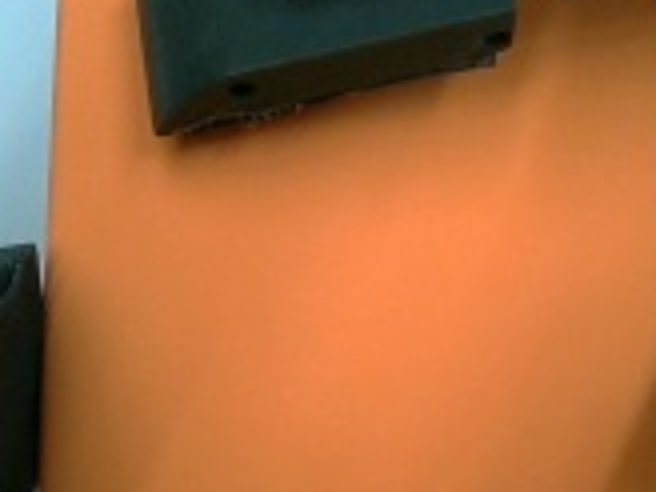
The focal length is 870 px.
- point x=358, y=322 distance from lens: 8.7 centimeters.
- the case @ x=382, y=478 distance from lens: 8.3 centimeters.
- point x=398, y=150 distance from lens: 9.2 centimeters.
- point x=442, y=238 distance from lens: 8.9 centimeters.
